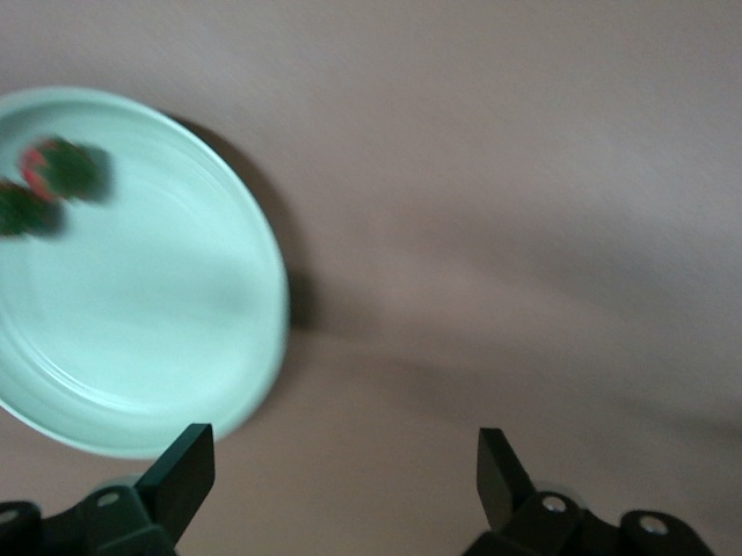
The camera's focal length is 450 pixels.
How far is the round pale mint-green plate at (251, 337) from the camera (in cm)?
24.9
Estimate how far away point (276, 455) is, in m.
0.282
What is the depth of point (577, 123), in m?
0.221
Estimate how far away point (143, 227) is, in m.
0.245
